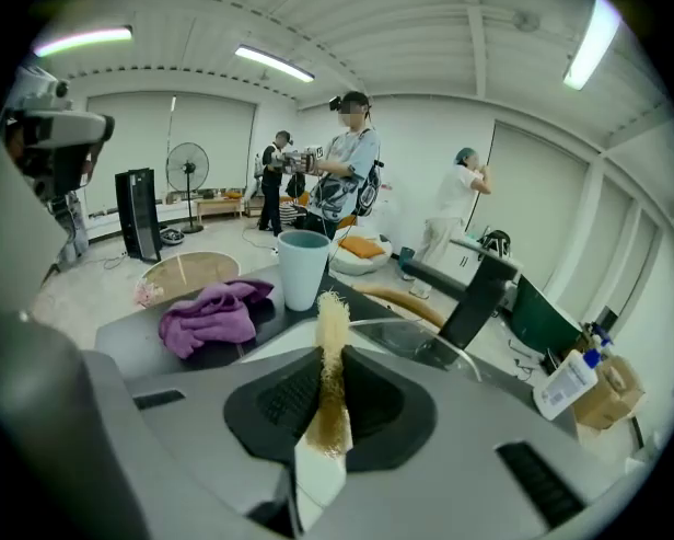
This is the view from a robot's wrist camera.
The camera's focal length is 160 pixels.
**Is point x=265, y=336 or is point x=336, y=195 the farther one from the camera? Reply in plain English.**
That's point x=336, y=195.

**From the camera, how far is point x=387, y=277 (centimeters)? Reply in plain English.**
212.7 cm from the camera.

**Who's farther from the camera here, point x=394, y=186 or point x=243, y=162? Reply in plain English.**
It's point x=243, y=162.

